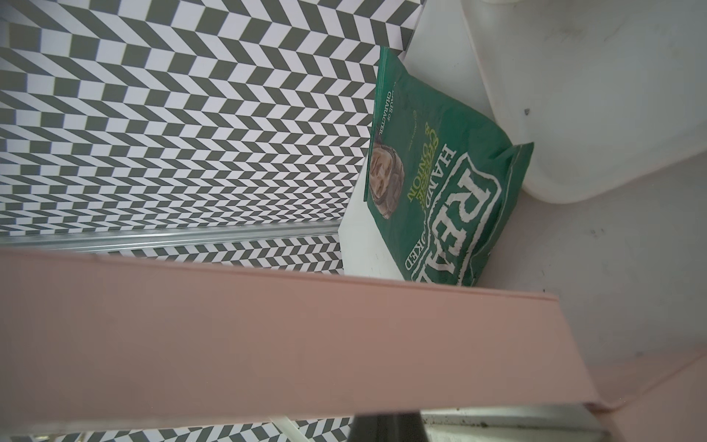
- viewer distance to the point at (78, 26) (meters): 0.228
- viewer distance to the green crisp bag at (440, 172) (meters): 0.201
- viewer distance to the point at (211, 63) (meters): 0.278
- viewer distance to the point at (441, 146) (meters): 0.199
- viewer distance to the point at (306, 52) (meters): 0.289
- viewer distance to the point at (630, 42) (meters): 0.111
